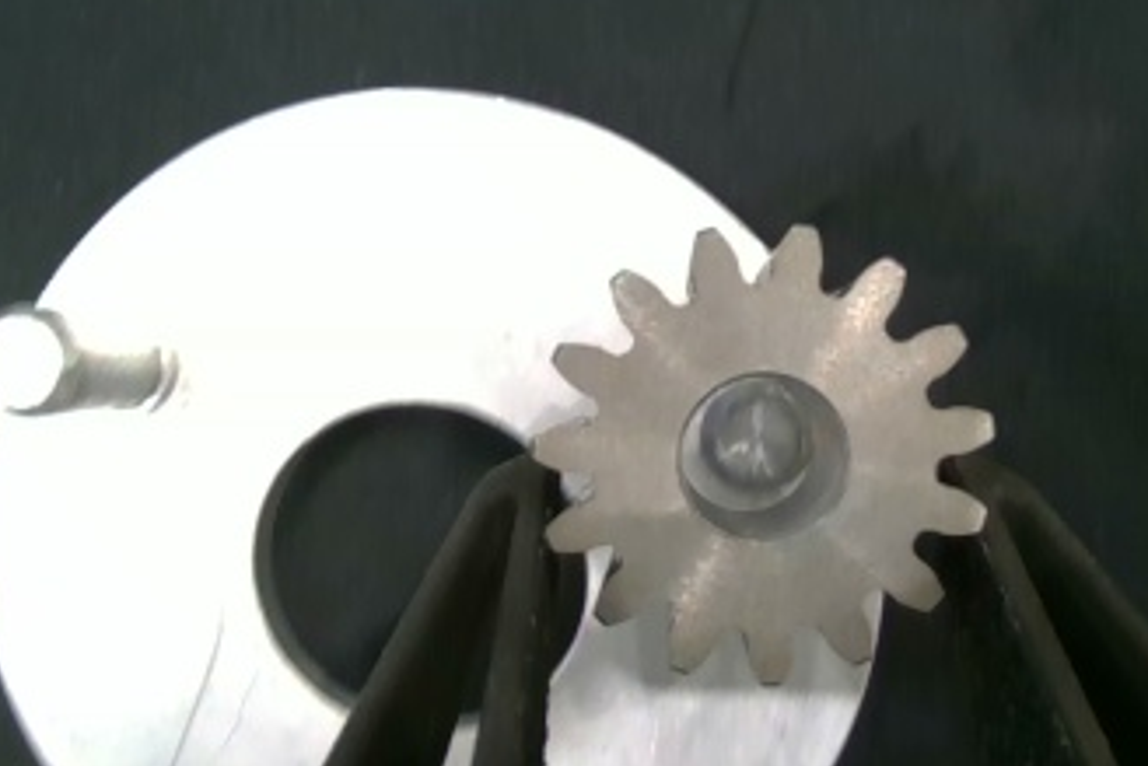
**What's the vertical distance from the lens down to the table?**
173 mm

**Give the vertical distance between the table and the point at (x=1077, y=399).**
0 mm

